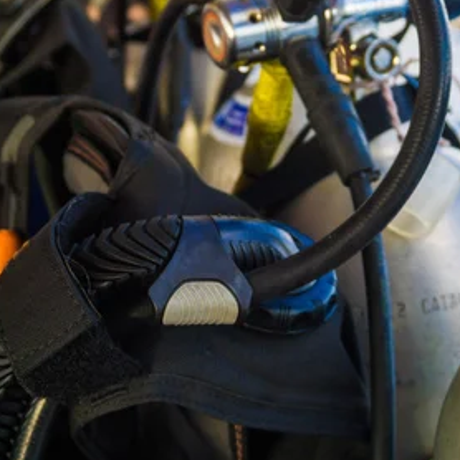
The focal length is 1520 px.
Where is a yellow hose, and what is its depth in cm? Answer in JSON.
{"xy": [267, 121], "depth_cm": 113.4}
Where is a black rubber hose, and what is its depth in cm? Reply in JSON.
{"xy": [414, 139], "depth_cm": 90.0}
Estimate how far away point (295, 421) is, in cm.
96.3
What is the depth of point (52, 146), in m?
1.142
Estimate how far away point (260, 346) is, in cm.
96.2
